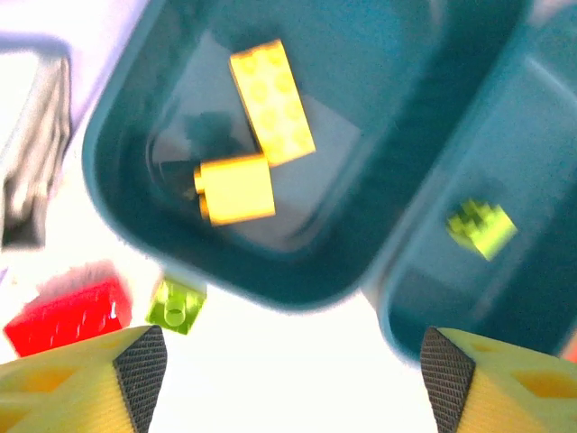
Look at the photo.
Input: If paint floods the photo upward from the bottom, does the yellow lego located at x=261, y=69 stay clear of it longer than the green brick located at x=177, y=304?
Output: yes
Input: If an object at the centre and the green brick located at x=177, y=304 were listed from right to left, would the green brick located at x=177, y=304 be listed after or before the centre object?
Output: after
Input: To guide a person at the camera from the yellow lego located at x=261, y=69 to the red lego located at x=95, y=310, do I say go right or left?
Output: left
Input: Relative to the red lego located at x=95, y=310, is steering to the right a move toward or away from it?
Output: away from
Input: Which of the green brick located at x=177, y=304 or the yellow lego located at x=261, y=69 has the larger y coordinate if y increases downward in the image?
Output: the green brick
